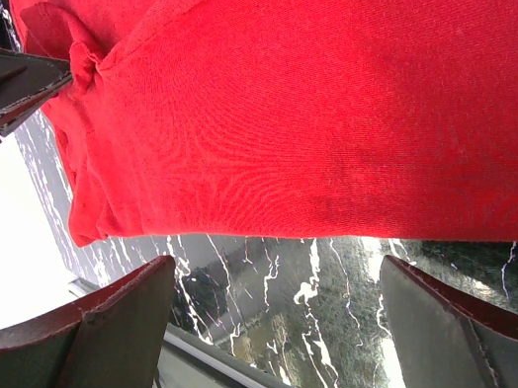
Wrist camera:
If the end effector travels 12cm straight along where it's pointed, does it stop short of the red cloth @ (247, 105)?

Nope.

How far does the red cloth @ (247, 105) sit to either side of the jaws?

Left by 1.4cm.

